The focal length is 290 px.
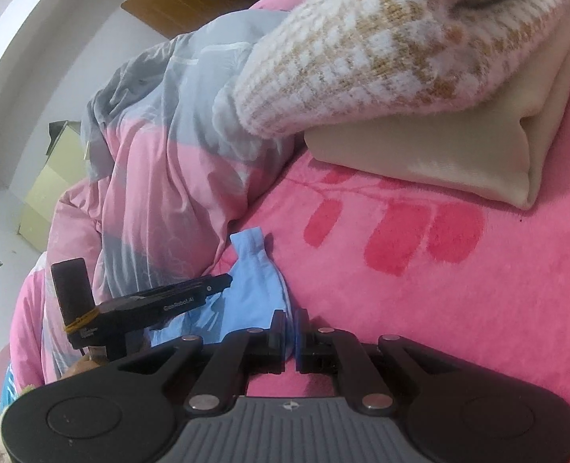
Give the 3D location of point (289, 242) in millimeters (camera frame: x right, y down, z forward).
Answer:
(4, 10, 267)

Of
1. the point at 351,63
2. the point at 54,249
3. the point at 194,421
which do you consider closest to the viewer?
the point at 194,421

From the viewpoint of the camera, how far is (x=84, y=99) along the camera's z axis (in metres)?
1.704

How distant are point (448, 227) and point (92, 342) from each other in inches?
11.65

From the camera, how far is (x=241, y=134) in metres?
0.384

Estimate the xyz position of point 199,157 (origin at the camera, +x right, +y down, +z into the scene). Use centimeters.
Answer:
(-11.8, -10.3, 39.6)

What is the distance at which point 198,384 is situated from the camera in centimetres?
6.5

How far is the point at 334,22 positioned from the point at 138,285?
17.54 inches

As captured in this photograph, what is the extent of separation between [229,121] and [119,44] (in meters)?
2.150

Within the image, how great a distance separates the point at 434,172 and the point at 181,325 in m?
0.288

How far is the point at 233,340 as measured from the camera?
93mm

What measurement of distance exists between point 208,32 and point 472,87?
470mm

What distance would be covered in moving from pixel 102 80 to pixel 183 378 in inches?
94.78

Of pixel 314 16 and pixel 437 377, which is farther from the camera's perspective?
pixel 314 16

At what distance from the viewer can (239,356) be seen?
8.2cm

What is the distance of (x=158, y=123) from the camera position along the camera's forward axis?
43.3 centimetres

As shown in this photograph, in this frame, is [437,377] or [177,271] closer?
[437,377]

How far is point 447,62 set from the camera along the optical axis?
0.227ft

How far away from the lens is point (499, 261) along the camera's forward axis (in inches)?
3.53

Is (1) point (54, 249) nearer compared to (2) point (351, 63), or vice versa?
(2) point (351, 63)

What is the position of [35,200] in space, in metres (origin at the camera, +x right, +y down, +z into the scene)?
(-1.727, -0.237, 1.532)

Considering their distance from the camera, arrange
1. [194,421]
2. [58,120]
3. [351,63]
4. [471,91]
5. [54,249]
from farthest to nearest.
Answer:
[58,120], [54,249], [351,63], [471,91], [194,421]

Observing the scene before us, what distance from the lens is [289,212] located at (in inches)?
12.38
